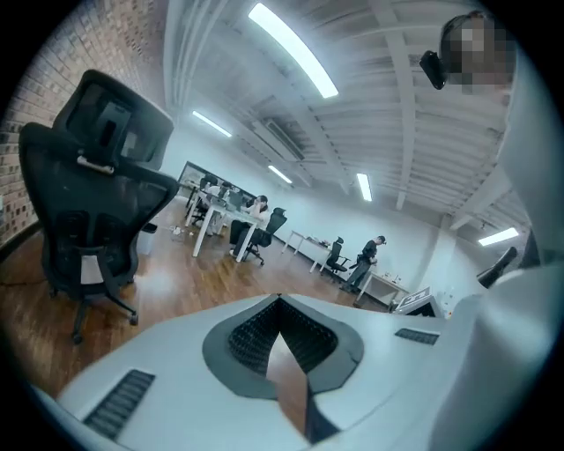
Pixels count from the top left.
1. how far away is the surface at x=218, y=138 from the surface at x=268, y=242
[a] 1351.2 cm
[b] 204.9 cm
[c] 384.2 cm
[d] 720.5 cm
c
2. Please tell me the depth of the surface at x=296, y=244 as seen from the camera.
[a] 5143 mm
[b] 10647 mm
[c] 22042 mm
a
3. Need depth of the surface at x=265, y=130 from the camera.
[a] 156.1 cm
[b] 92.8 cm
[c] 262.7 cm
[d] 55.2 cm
c
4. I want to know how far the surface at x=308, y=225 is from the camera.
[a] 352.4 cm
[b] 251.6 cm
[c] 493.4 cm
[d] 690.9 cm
c
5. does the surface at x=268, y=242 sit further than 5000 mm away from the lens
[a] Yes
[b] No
b
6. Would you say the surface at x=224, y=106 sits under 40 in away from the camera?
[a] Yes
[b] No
b
